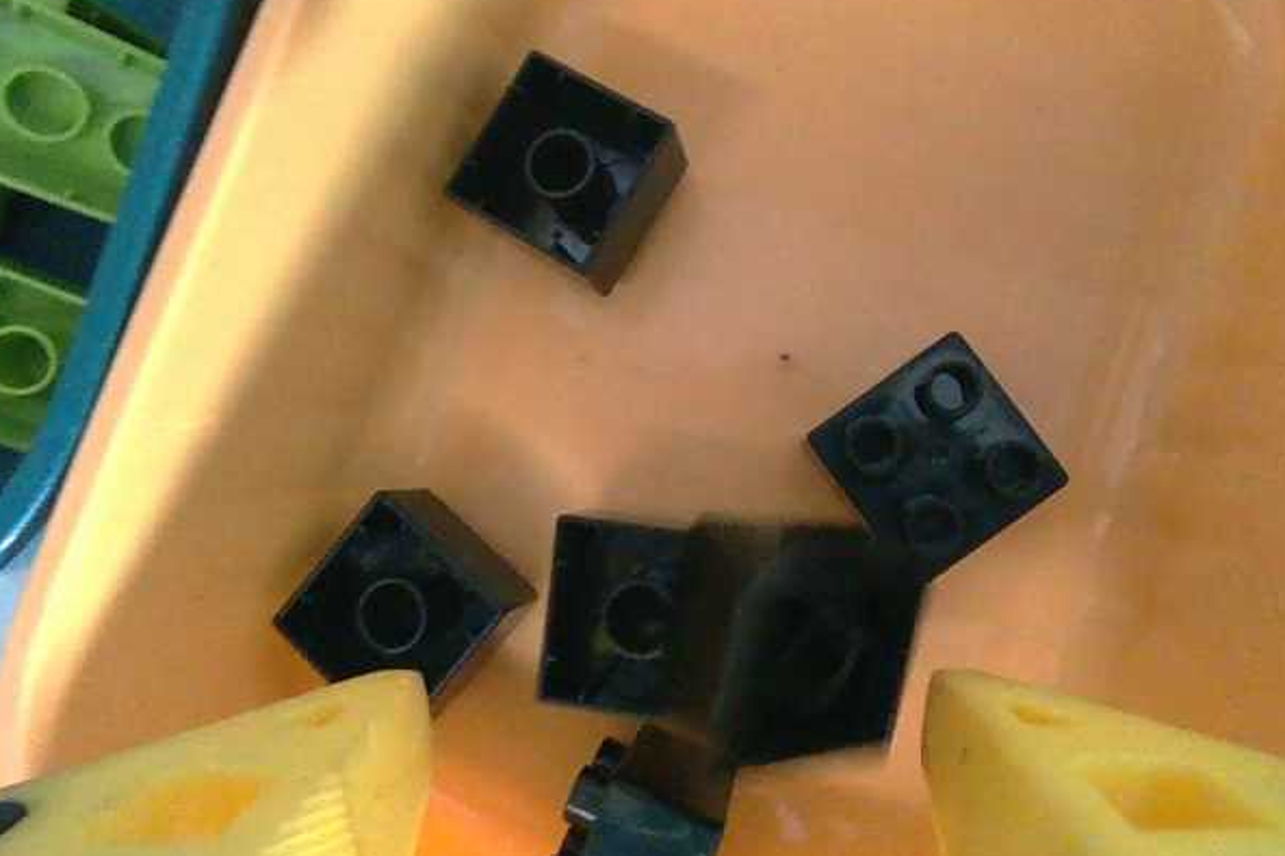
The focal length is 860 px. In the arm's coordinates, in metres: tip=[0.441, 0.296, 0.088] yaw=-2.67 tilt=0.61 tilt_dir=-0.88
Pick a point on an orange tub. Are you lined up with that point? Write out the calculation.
Orange tub: pixel (1019, 124)
Where the gripper would land if lowered straight down: (704, 671)
Offset right in the image ≈ 0.057 m
Offset up in the image ≈ 0.097 m
Image right, in the arm's axes = (cos(yaw), sin(yaw)) = (cos(-2.67), sin(-2.67)) = (-0.891, -0.454)
Image up, in the arm's axes = (-sin(yaw), cos(yaw)) = (0.454, -0.891)
Move = offset right × image right + offset up × image up = 0.057 × (-0.891, -0.454) + 0.097 × (0.454, -0.891) = (-0.007, -0.112) m
Goal = tip + move = (0.441, 0.296) + (-0.007, -0.112) = (0.434, 0.184) m
Length of the move = √((-0.007)² + (-0.112)²) = 0.112 m
Lined up (within 0.02 m)? 0.112 ≥ 0.02, so no
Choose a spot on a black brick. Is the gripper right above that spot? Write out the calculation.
Black brick: pixel (822, 640)
Where the gripper would land if lowered straight down: (704, 671)
Offset right in the image ≈ 0.016 m
Offset up in the image ≈ 0.004 m
Image right, in the arm's axes = (cos(yaw), sin(yaw)) = (cos(-2.67), sin(-2.67)) = (-0.891, -0.454)
Image up, in the arm's axes = (-sin(yaw), cos(yaw)) = (0.454, -0.891)
Move = offset right × image right + offset up × image up = 0.016 × (-0.891, -0.454) + 0.004 × (0.454, -0.891) = (-0.012, -0.011) m
Goal = tip + move = (0.441, 0.296) + (-0.012, -0.011) = (0.429, 0.285) m
Length of the move = √((-0.012)² + (-0.011)²) = 0.016 m
Lined up (within 0.02 m)? 0.016 < 0.02, so yes
